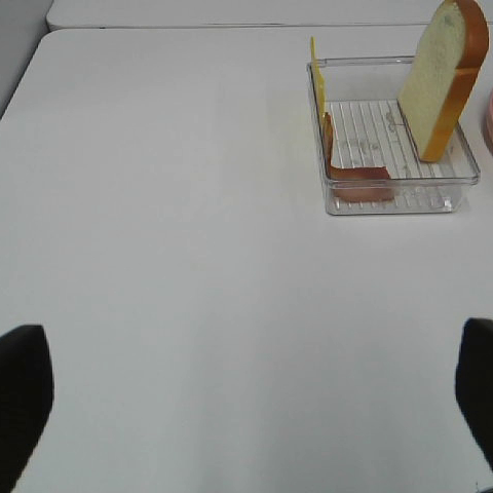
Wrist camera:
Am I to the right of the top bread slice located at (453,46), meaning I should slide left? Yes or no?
No

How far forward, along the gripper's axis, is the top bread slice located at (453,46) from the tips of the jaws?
370 mm

